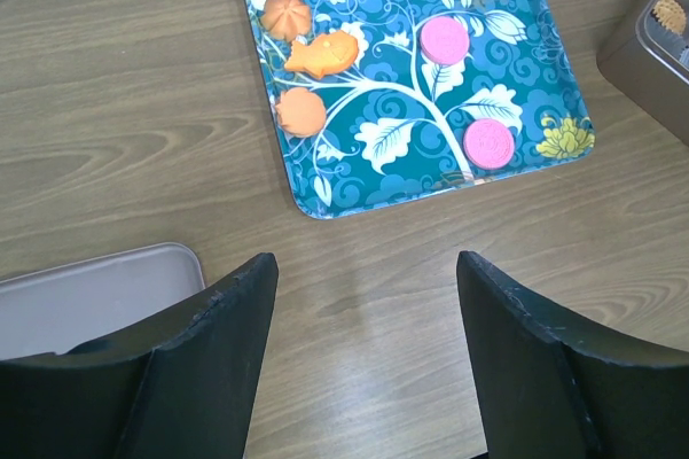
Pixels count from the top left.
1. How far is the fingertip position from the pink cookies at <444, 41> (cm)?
about 29.9 centimeters
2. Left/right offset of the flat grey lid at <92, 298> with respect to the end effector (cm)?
left 19.2 centimeters
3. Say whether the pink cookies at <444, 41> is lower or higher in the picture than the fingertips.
higher
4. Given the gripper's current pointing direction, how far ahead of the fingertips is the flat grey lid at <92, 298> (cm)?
about 6.9 centimeters
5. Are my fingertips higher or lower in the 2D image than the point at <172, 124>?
lower
